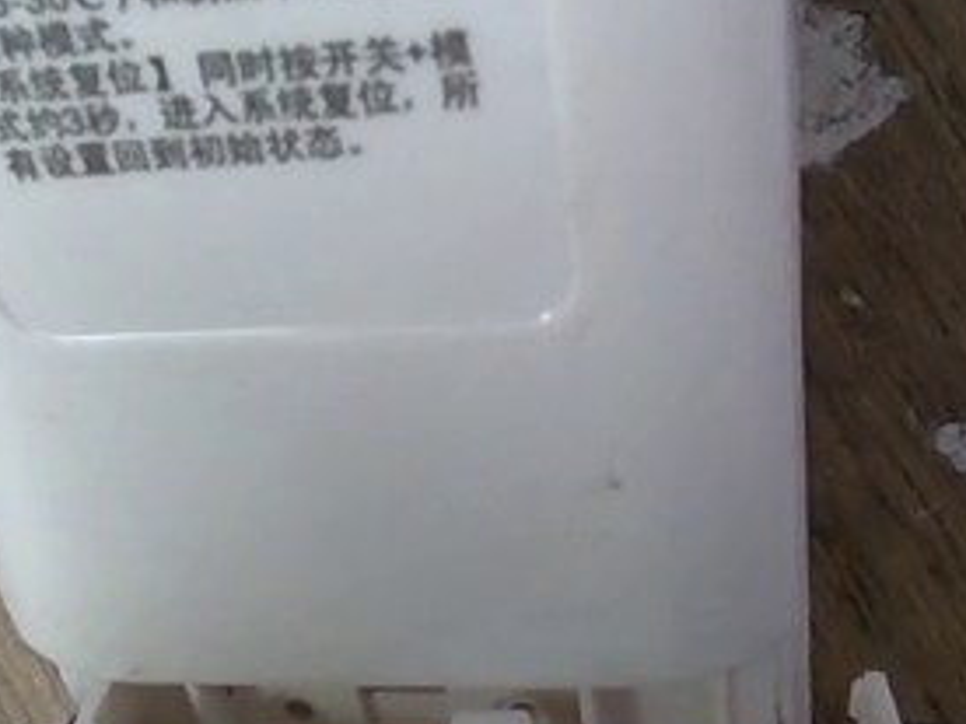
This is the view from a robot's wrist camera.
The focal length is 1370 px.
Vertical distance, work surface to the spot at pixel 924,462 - 0.000m
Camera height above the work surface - 0.113m
